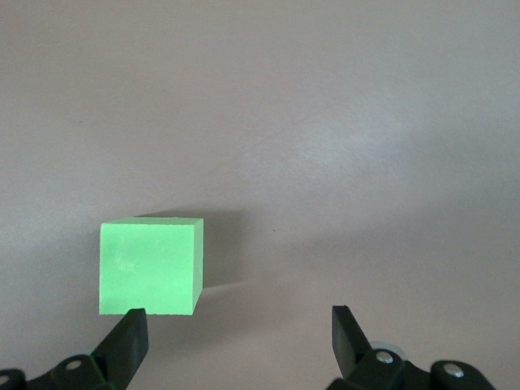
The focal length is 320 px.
forward TCP travel left to the green block at x=150, y=259: 0.041 m
hand lateral shift for the green block at x=150, y=259: 0.060 m to the left
Up/down to aim the fingers at the green block at x=150, y=259 (camera frame): up
